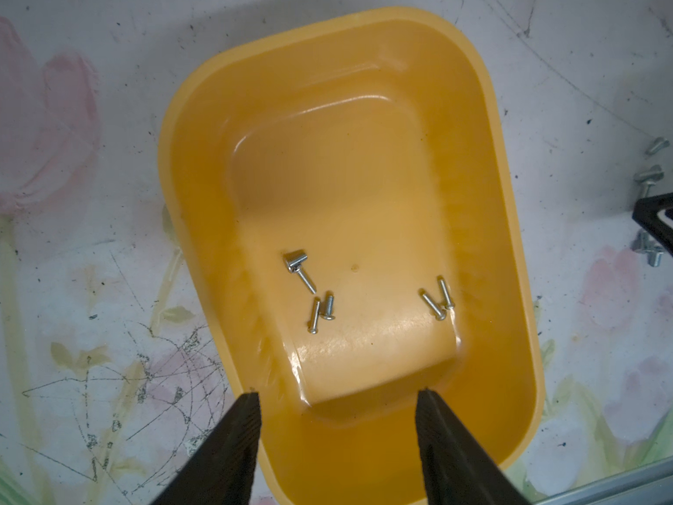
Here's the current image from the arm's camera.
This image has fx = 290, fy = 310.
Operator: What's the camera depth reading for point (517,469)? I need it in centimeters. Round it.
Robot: 26
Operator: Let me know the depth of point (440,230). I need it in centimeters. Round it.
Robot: 21
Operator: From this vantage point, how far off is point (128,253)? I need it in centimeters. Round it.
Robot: 20
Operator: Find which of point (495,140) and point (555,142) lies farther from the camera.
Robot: point (555,142)
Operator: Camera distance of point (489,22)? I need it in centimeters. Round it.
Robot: 20
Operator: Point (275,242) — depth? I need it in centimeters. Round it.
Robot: 20
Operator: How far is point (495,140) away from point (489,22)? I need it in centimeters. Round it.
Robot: 11
